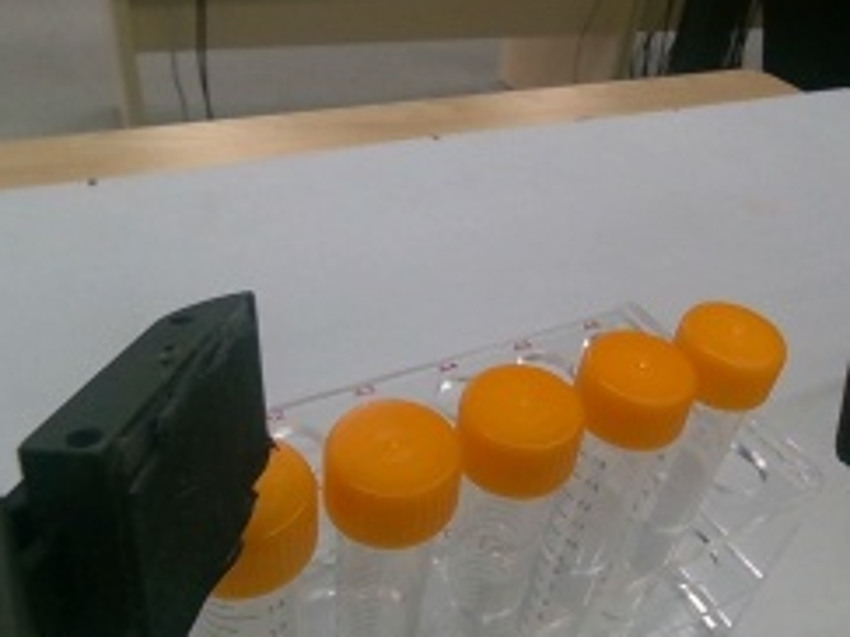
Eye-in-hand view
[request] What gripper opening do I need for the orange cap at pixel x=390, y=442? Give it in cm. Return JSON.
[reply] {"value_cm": 1.9}
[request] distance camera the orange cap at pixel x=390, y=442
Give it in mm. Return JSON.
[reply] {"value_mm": 113}
